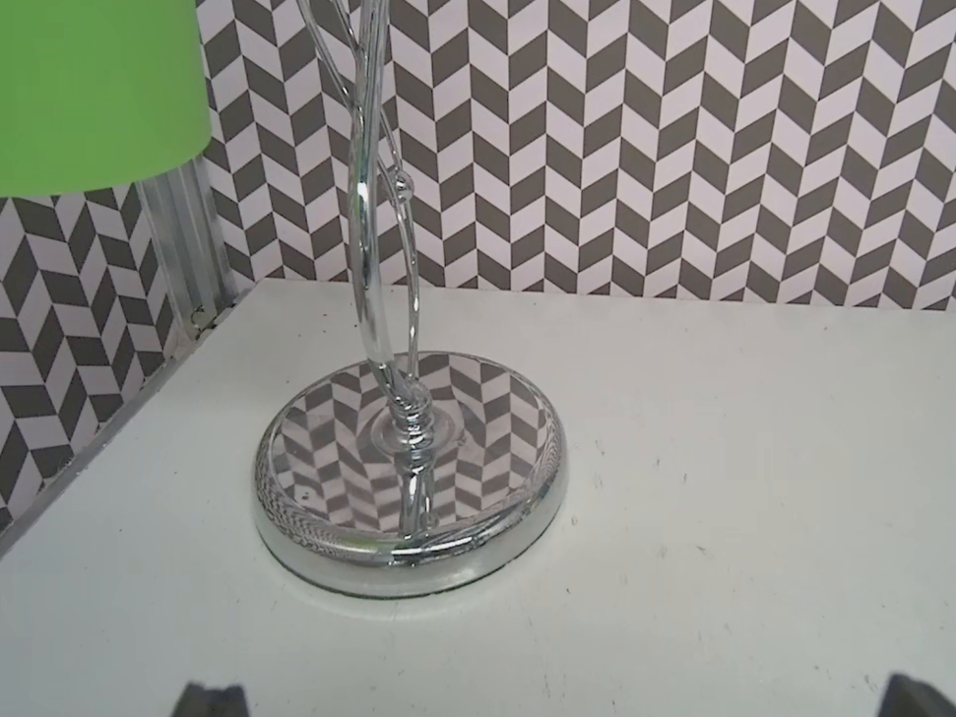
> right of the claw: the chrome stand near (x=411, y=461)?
No.
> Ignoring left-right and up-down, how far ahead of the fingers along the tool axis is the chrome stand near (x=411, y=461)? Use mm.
186
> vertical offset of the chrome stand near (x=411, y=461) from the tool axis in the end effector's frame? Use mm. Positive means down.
104
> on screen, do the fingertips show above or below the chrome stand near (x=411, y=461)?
Below.
